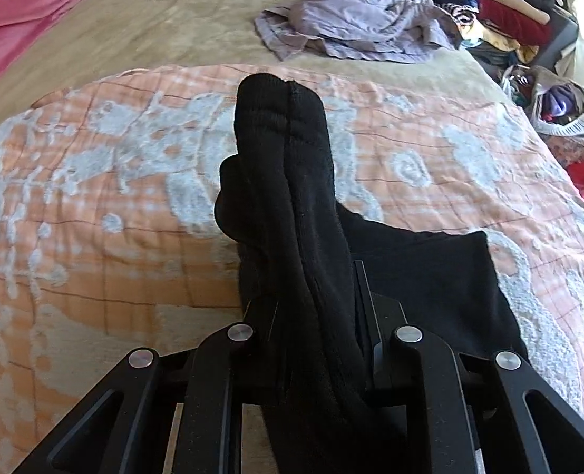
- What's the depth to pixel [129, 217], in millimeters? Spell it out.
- two hundred eighty-six millimetres
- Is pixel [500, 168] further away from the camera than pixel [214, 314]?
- yes
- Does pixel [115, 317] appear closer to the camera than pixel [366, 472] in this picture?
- no
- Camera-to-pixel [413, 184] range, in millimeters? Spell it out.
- three hundred seventy-eight millimetres
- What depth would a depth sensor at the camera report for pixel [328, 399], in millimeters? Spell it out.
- seventy-five millimetres
